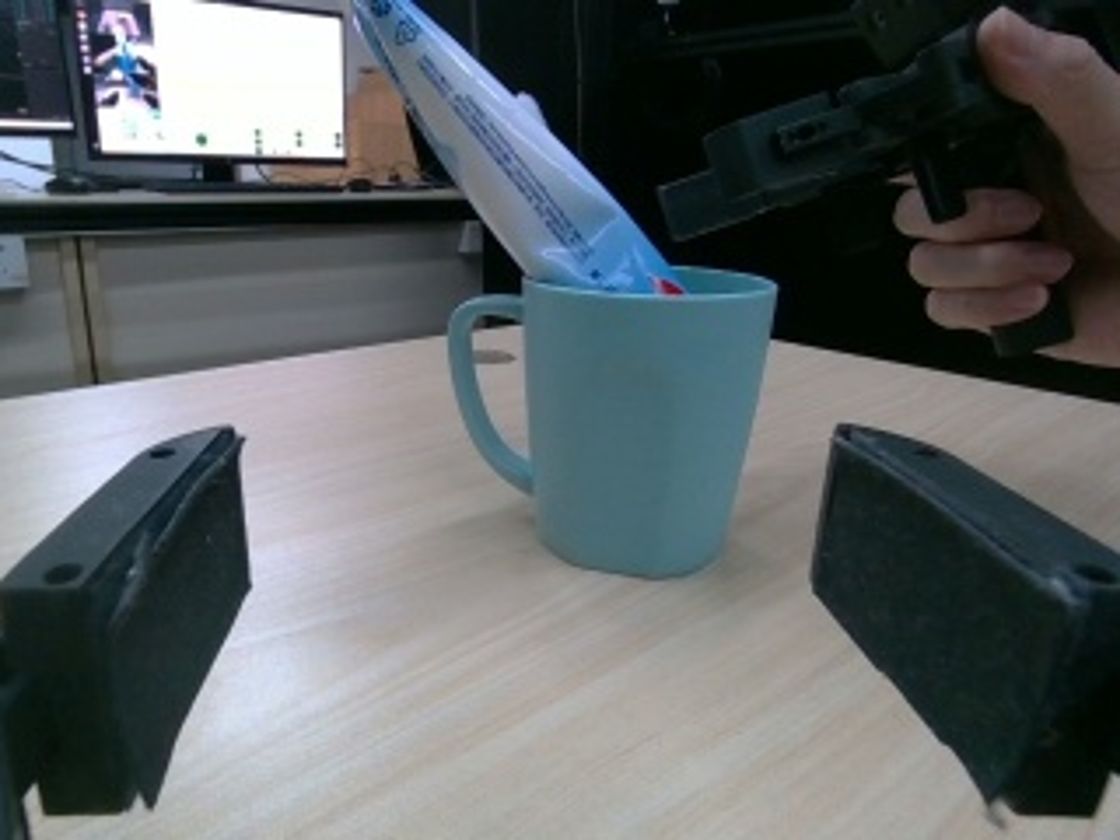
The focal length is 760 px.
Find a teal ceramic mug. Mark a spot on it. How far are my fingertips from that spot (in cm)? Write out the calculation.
Where the fingertips would meet: pixel (524, 464), depth ~ 11.2 cm
Teal ceramic mug: pixel (642, 365), depth ~ 24.2 cm
Ahead = object depth - fingertip depth = 24.2 - 11.2 = 13.0 cm
Right of the fingertips ~ 5.0 cm
Down from the fingertips ~ -2.4 cm
Distance = sqrt(ahead**2 + right**2 + down**2) = sqrt(13.0**2 + 5.0**2 + (-2.4)**2) = 14.1 cm
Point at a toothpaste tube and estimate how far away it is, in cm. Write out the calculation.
Position in the image: (551, 211)
Edges: (466, 192), (542, 125)
Size in pixels = sqrt((542 - 466)**2 + (192 - 125)**2) = 101 px
True size ~ 3.5 cm
Depth = focal length * true size / size in pixels = 760 * 3.5 / 101 = 26.3 cm
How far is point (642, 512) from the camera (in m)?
0.26
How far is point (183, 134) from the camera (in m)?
1.65
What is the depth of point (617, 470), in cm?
25.8
